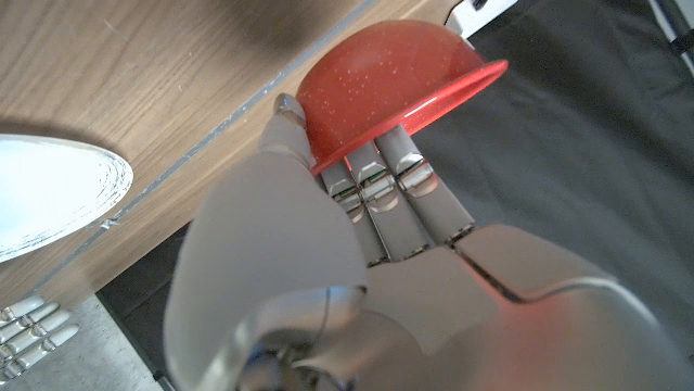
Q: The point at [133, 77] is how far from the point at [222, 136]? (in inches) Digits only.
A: 6.5
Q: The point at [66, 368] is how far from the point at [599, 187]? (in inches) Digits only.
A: 57.6
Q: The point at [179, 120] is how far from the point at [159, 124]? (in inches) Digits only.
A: 0.8
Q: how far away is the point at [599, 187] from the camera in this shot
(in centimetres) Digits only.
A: 49.3
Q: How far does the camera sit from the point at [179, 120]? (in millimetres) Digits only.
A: 274
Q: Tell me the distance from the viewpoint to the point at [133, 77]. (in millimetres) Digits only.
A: 198
